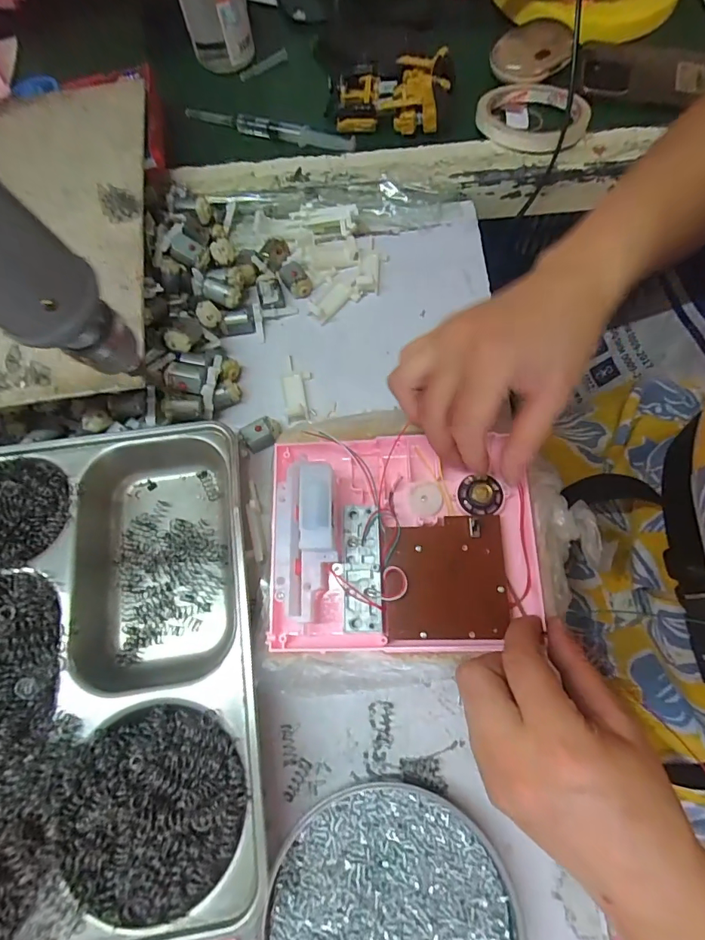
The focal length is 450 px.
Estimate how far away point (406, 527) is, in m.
0.259
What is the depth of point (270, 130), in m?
0.421
